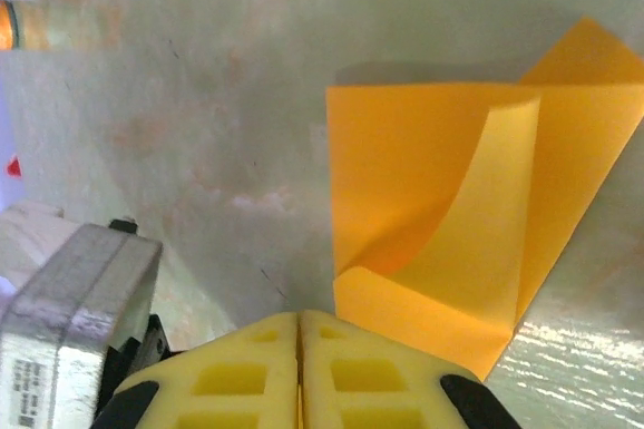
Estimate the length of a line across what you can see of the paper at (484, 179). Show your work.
True span ≈ 7.7 cm
Edge pixels: (330, 88), (572, 232)
Span in pixels = √((572 − 330)² + (232 − 88)²) = 282 px
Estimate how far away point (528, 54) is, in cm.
9.4
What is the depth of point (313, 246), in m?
0.159
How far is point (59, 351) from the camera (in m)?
0.096
